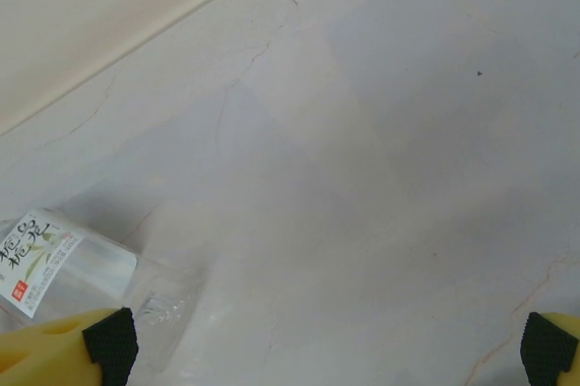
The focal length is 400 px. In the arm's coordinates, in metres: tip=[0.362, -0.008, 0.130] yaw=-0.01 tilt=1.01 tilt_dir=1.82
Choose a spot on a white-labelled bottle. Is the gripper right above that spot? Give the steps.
White-labelled bottle: pixel (63, 268)
Spot straight below the gripper: (421, 366)
Offset right in the picture ≈ -0.205 m
Offset up in the picture ≈ 0.056 m
Picture right, in the arm's axes = (cos(yaw), sin(yaw)) = (cos(-0.01), sin(-0.01)) = (1.000, -0.010)
Picture up, in the arm's axes = (-sin(yaw), cos(yaw)) = (0.010, 1.000)
Move = offset right × picture right + offset up × picture up = -0.205 × (1.000, -0.010) + 0.056 × (0.010, 1.000) = (-0.204, 0.058) m
New position = tip + move = (0.362, -0.008) + (-0.204, 0.058) = (0.158, 0.050) m
Length of the move = √((-0.204)² + 0.058²) = 0.212 m
Lined up (within 0.02 m)? 0.212 ≥ 0.02, so no
